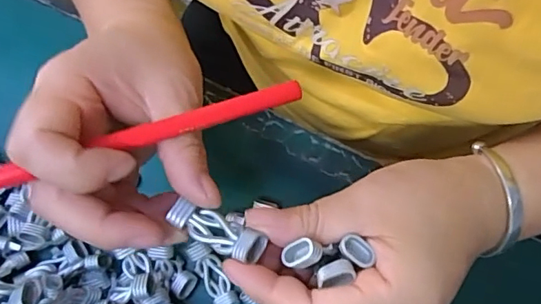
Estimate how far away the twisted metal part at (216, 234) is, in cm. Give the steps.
Edge pixels: (173, 204), (263, 254)
True size ≈ 4.4 cm
Size in the image = √((263 - 173)² + (254 - 204)²) = 103 px
Focal length ≈ 490 px
Depth = focal length × true size / size in the image = 490 × 4.4 / 103 = 20.9 cm
